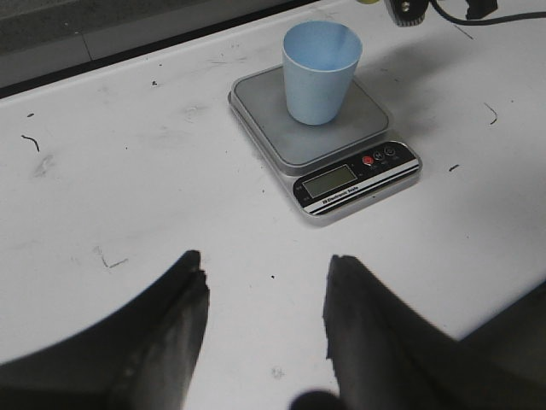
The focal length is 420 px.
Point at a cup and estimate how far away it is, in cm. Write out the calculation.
Location: (321, 50)
Opposite edges: (322, 20), (322, 123)
Size in the image = 123 - 20 = 103 px
Real size ≈ 10.0 cm
Distance = focal length × real size / size in the image = 420 × 10.0 / 103 = 40.8 cm
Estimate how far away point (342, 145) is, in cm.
43.4
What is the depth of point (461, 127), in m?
0.503
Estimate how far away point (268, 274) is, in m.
0.386
